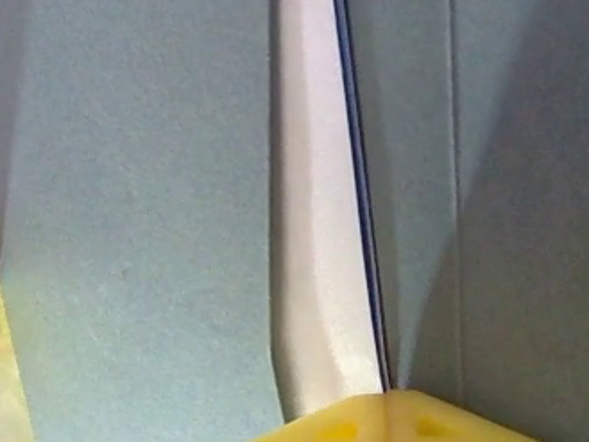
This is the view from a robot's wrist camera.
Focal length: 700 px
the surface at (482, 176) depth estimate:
7.4 centimetres
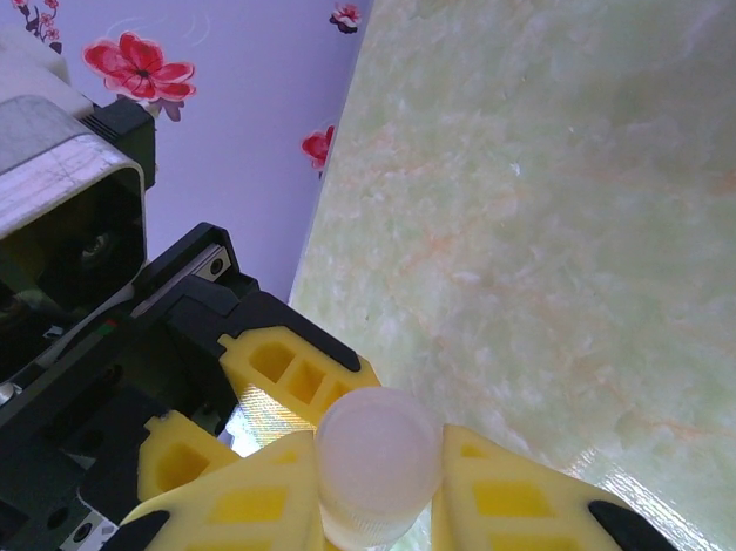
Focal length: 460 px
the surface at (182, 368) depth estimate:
13.7 centimetres
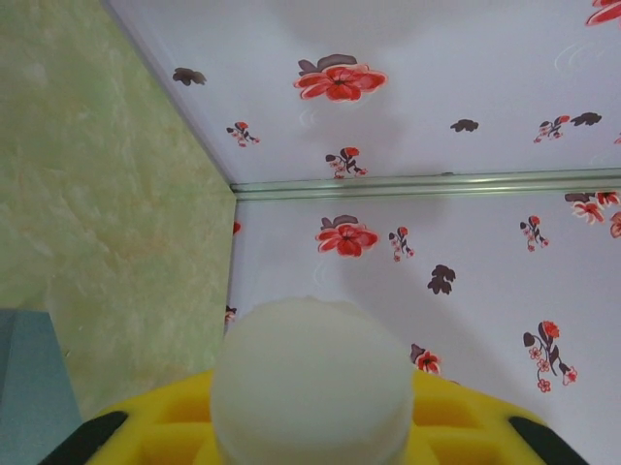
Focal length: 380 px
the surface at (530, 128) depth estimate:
59.7 centimetres
